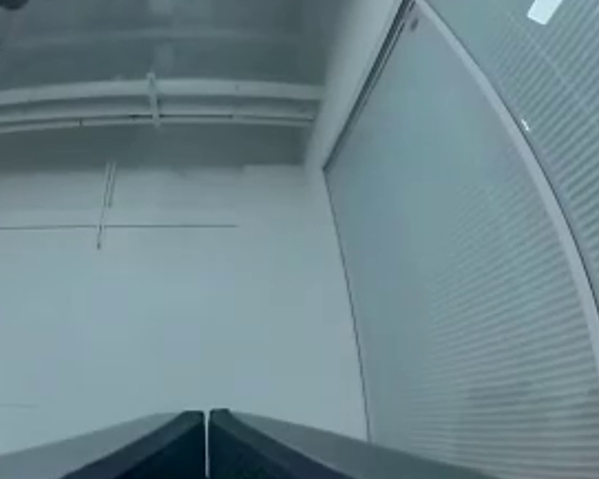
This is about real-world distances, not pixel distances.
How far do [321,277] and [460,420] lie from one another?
3.917 feet

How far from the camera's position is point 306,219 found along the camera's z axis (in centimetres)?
220.9

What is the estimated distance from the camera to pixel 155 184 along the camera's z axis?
2.060 m

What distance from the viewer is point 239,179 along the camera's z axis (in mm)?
2246

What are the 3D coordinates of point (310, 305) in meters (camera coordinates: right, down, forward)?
(0.071, 0.381, 1.938)

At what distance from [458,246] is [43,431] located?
2012 mm

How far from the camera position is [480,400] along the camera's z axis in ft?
2.918

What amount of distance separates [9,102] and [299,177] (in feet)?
6.436

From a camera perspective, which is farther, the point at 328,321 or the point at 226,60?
the point at 226,60

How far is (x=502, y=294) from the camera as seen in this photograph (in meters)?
0.863

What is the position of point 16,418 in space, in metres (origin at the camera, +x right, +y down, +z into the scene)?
(-1.413, 0.960, 1.190)

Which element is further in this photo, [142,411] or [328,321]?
[328,321]

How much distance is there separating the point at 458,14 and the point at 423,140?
42.9 centimetres

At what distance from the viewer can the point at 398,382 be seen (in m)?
1.274

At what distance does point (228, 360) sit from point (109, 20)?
2.545m

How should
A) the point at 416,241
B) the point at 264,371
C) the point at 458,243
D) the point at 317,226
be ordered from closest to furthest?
the point at 458,243 < the point at 416,241 < the point at 264,371 < the point at 317,226

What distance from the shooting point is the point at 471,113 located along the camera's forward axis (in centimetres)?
95.7

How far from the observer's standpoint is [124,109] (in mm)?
1747

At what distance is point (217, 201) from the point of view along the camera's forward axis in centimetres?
211.8

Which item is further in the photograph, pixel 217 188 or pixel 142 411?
pixel 217 188

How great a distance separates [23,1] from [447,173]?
2.040 metres

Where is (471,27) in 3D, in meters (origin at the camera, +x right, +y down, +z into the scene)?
(0.538, -0.613, 0.895)

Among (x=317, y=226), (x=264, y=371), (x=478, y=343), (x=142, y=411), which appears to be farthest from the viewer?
(x=317, y=226)
